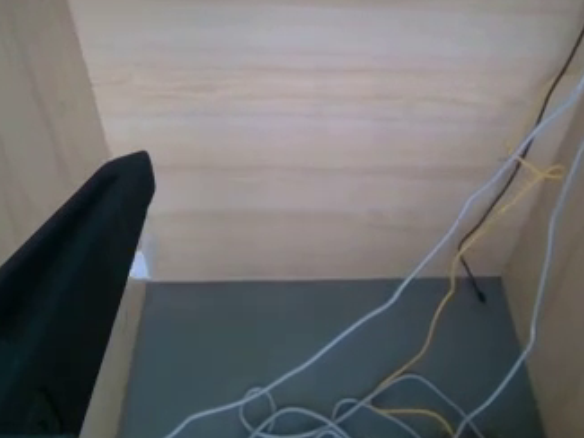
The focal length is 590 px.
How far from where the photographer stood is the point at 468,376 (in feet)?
3.681

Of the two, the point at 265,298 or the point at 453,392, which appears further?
the point at 265,298

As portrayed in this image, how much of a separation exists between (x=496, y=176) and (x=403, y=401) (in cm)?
43.7

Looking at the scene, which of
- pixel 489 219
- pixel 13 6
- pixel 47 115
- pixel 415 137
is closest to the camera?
pixel 13 6

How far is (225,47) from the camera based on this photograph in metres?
0.842

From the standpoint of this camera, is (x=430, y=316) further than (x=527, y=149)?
Yes

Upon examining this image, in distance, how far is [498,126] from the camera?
0.952 m

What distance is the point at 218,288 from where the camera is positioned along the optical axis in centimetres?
123.9

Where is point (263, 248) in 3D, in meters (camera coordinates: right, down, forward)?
(-0.049, 0.057, 1.171)

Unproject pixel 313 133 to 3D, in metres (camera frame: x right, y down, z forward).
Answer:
(0.038, -0.134, 0.960)

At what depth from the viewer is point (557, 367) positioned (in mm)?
1021

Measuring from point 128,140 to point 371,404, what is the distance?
2.028ft

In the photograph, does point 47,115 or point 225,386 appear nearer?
point 47,115

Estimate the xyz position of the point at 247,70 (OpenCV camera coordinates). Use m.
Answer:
(-0.061, -0.211, 0.870)

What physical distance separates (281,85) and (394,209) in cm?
34.0

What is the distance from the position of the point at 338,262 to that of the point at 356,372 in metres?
0.214

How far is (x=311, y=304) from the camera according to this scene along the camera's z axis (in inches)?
47.91

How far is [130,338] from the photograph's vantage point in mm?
1152

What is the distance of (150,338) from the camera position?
3.856 ft

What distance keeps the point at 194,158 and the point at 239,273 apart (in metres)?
0.315

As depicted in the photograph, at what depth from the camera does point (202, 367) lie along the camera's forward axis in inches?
44.95

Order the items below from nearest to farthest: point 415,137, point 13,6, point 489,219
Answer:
point 13,6, point 415,137, point 489,219

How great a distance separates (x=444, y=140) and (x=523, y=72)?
0.166m
